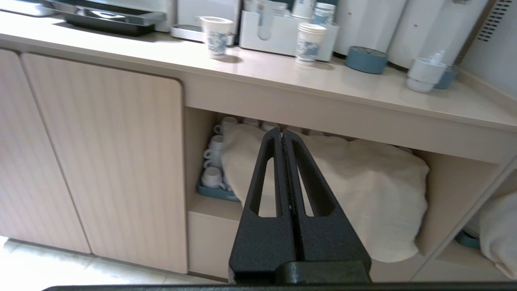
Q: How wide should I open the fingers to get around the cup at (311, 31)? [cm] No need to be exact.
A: Probably around 6 cm.
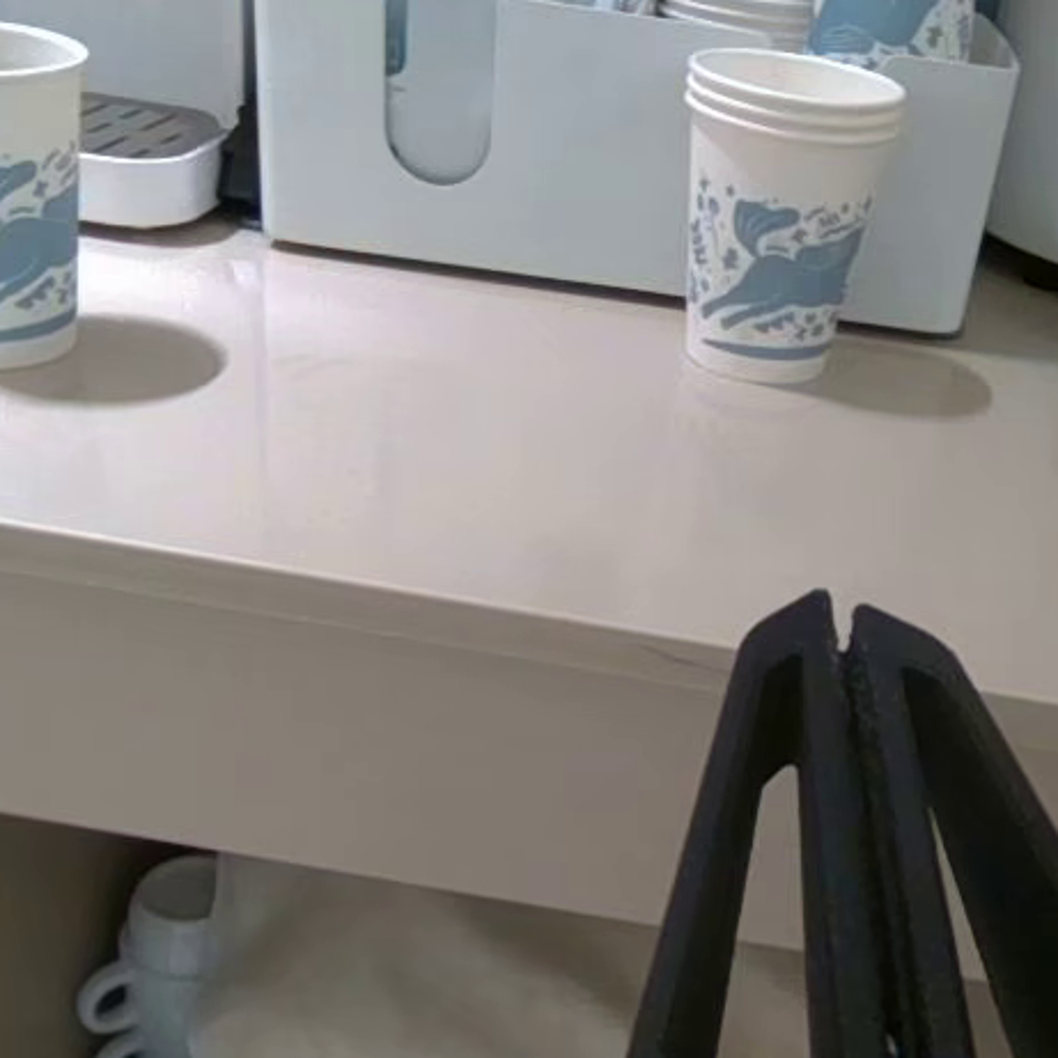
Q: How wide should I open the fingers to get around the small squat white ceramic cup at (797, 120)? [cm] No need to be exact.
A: Probably around 6 cm.
